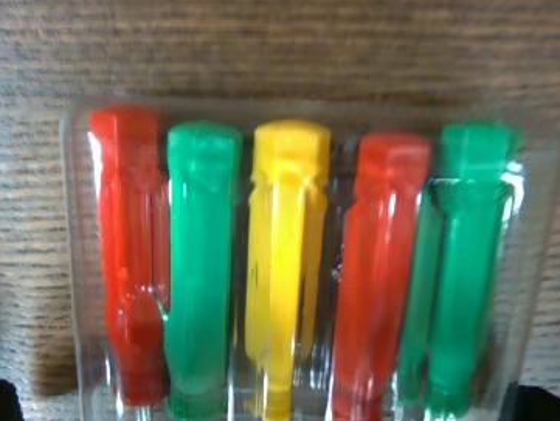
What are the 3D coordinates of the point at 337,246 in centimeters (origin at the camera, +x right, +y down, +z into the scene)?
(1.0, 0.6, 8.6)

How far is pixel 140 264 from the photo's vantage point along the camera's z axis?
0.079 metres

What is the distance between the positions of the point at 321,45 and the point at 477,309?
0.165 ft

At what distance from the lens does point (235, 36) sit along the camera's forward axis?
0.084 meters

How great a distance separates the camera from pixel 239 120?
3.45 inches

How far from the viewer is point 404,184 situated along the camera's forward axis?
0.256 feet

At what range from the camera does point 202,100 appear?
8.7 centimetres

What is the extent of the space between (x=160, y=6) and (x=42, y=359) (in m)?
0.070

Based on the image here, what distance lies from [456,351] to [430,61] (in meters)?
0.049

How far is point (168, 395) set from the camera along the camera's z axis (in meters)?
0.087

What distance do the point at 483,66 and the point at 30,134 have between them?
0.260 ft

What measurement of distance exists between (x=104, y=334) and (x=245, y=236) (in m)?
0.038

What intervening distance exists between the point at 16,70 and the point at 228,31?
1.45 inches

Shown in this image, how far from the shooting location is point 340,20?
8.4 cm

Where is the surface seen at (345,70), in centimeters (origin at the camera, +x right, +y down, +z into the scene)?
(1.1, -2.4, 8.6)

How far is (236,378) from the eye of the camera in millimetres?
91

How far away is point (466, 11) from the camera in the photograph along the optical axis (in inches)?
3.32

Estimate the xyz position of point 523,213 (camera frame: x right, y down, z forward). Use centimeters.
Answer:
(4.4, 0.1, 9.3)
